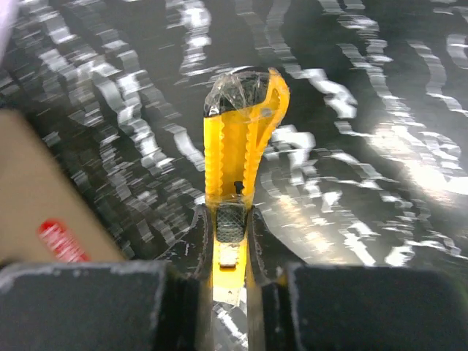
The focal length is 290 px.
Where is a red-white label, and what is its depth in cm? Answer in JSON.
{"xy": [59, 239], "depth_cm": 33.2}
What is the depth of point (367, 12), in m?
0.215
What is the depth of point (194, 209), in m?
0.329
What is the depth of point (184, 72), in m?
0.287
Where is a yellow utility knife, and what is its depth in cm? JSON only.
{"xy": [247, 100], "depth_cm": 10.8}
